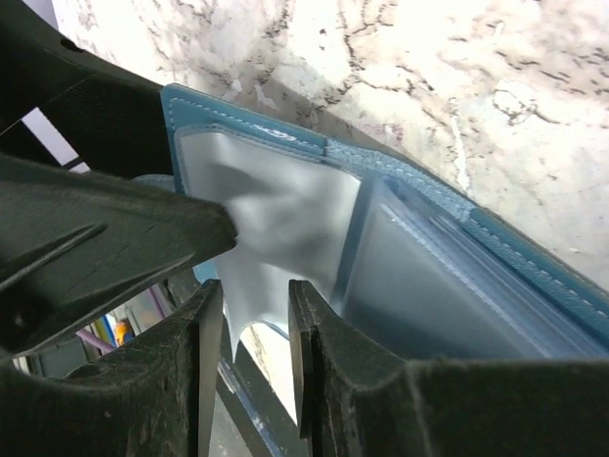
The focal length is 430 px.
Which one is more distant from the lens: the surface at (398, 254) or the surface at (402, 387)?
The surface at (398, 254).
Let me check the distance from the surface at (302, 138) to the surface at (398, 254). I need it in mm. Roughly is fine.
43 millimeters.
How far does the surface at (458, 167) lie from the point of view of this shot? I need it in mm. Roughly is fine.
101 millimeters.
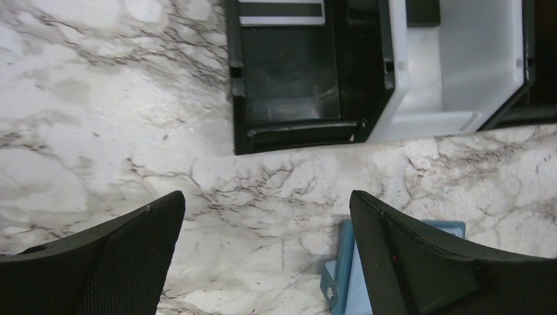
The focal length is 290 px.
Which one is more distant from the lens: the surface at (71, 94) or the surface at (163, 255)?
The surface at (71, 94).
Let me check the distance from the surface at (167, 302) to the surface at (71, 94). I need it in mm. Roughly is fine.
200 millimeters.
How far does the surface at (379, 83) lie from the point of view of this shot? I need it in mm. Roughly is fine.
214 millimeters.
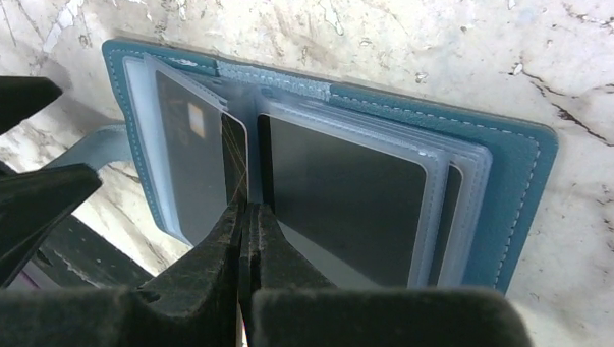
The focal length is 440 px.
Which one is more distant from the lens: the surface at (143, 277) or the surface at (193, 339)?
The surface at (143, 277).
Let me check the distance from the surface at (161, 279) to the surface at (193, 339). I need it in mm. Roughly is fine.
39 millimeters.
How far does the surface at (216, 251) lie from the point of view of this shot? I need it in mm. Roughly is fine.
97 millimeters.
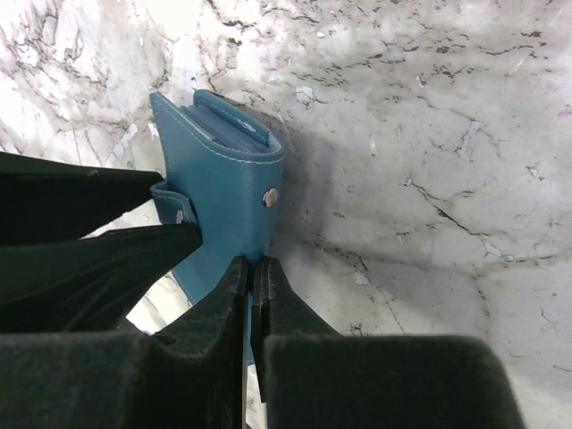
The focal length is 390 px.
Which one is more distant from the lens: the surface at (375, 35) or the surface at (228, 327)?
The surface at (375, 35).
Let me check the distance from the surface at (316, 45) to the surface at (559, 73). I need it in mm. Roughly is fine.
71 millimeters.
How far does the surface at (481, 332) lie from the point of view of this shot? I need it in mm. Roughly is fine.
132 millimeters.
